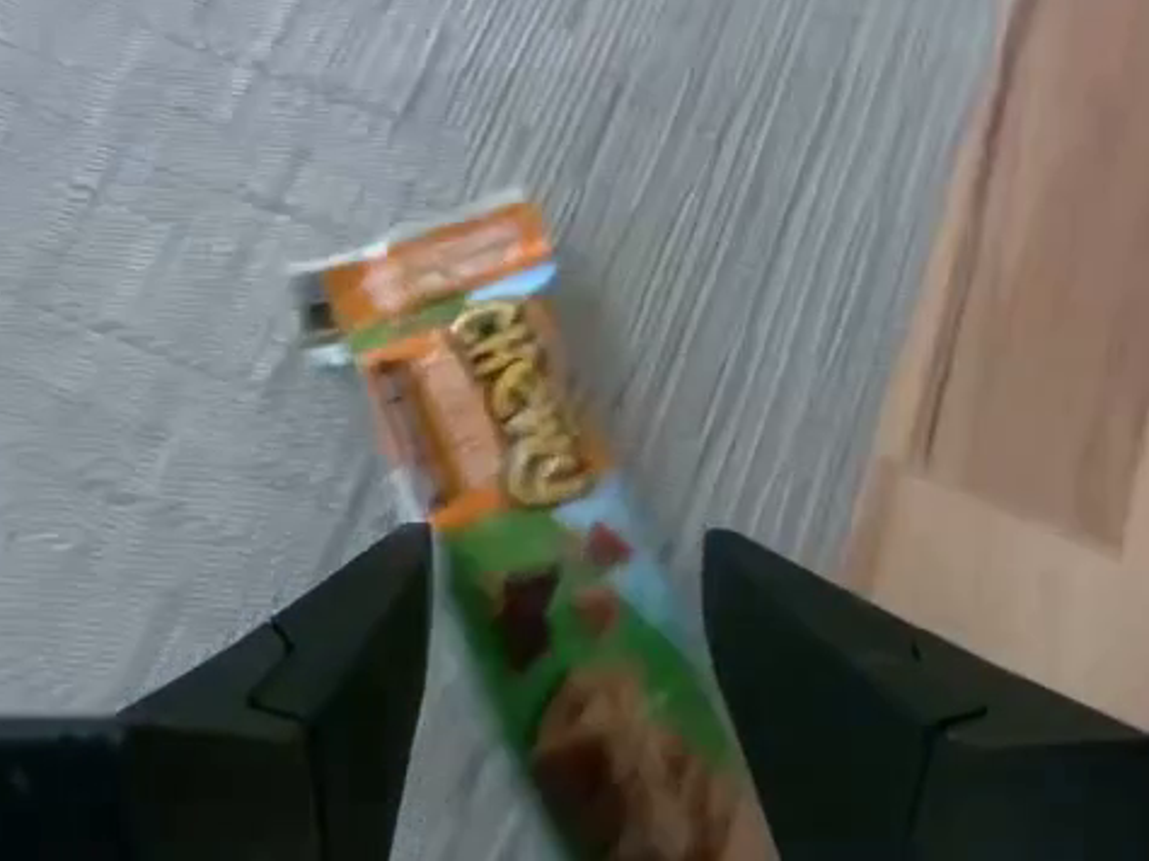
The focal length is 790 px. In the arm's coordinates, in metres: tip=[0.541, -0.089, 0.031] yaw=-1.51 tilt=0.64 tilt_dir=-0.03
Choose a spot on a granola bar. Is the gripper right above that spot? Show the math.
Granola bar: pixel (501, 475)
Going straight down, the gripper lands at: (579, 570)
Offset right in the picture ≈ -0.011 m
Offset up in the picture ≈ 0.014 m
Picture right, in the arm's axes = (cos(yaw), sin(yaw)) = (cos(-1.51), sin(-1.51)) = (0.061, -0.998)
Picture up, in the arm's axes = (-sin(yaw), cos(yaw)) = (0.998, 0.061)
Move = offset right · picture right + offset up · picture up = -0.011 · (0.061, -0.998) + 0.014 · (0.998, 0.061) = (0.013, 0.012) m
New position = tip + move = (0.541, -0.089) + (0.013, 0.012) = (0.554, -0.077) m
Distance to move = √(0.013² + 0.012²) = 0.018 m
Lined up (within 0.02 m)? 0.018 < 0.02, so yes
